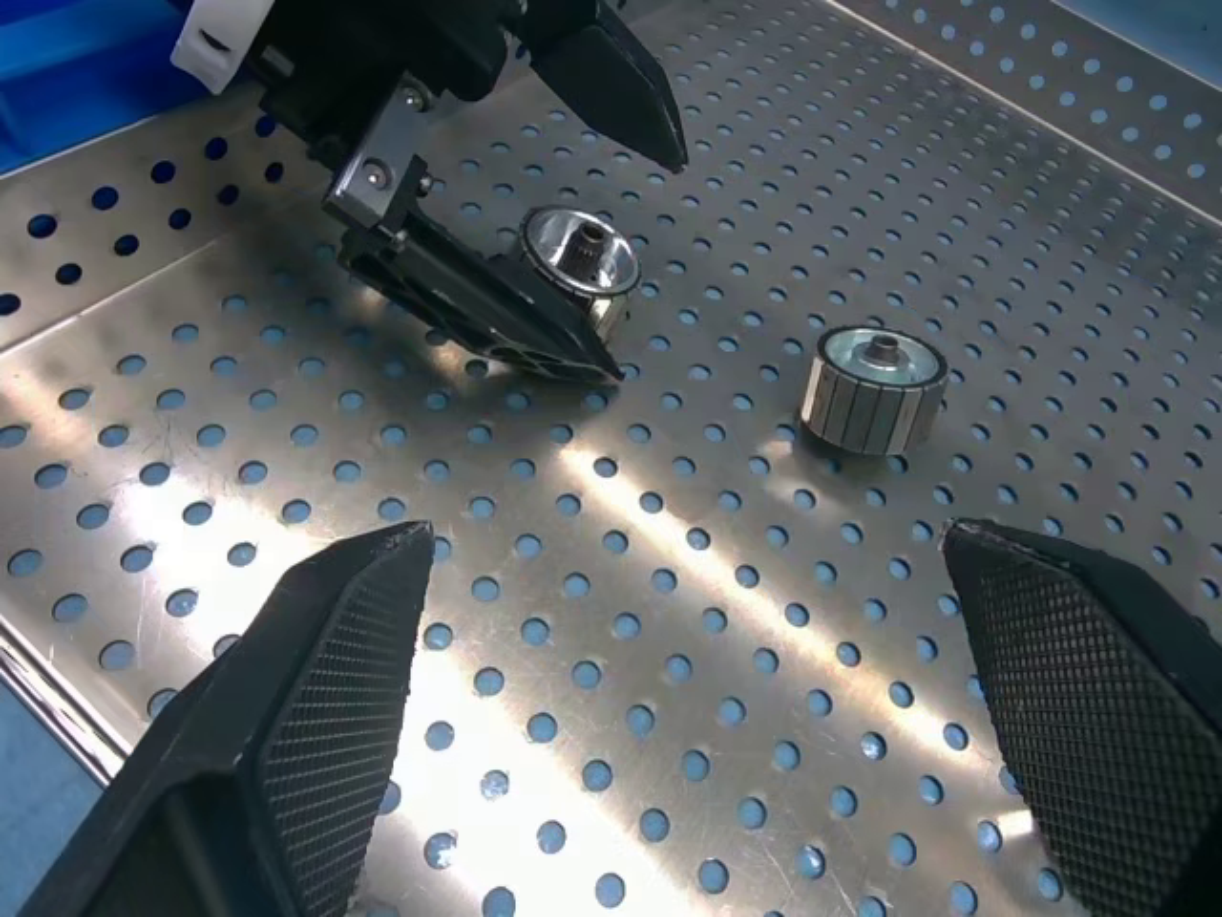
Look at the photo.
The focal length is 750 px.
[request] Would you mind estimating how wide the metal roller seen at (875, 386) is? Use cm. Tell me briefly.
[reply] To grasp the metal roller seen at (875, 386), the gripper must open about 3.6 centimeters.
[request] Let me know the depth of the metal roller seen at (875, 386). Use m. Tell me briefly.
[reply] The distance between the lens and the metal roller seen at (875, 386) is 0.205 meters.
